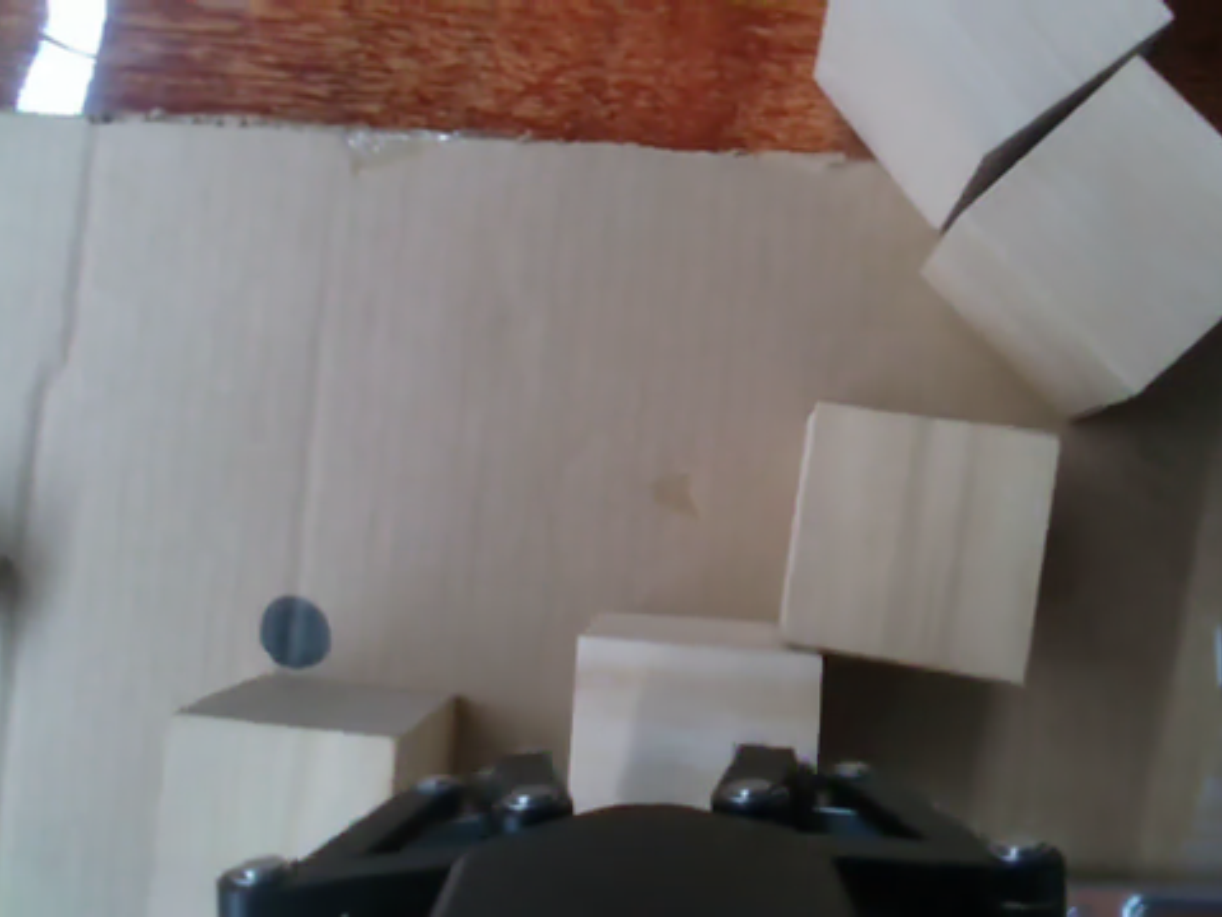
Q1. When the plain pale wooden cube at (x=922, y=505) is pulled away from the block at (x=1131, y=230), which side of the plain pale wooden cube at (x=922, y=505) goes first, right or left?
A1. left

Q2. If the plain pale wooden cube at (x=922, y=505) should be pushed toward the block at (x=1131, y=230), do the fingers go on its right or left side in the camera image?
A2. left

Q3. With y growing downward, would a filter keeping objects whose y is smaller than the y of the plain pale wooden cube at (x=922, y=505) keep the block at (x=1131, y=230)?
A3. yes

